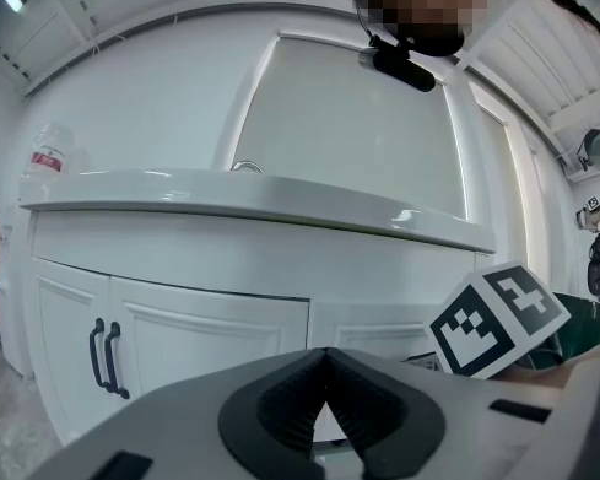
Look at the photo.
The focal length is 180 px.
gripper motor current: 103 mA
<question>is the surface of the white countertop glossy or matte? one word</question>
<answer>glossy</answer>
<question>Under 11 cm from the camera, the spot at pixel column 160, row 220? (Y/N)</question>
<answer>N</answer>
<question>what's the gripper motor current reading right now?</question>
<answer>the gripper motor current is 103 mA.</answer>
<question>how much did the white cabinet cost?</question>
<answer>i can't tell the cabinet's price from a photo.</answer>
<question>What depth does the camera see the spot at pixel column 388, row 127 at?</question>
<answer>103.0 cm</answer>
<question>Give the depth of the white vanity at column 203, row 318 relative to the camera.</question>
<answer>20.7 cm</answer>
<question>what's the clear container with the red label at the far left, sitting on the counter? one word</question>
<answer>bottle</answer>
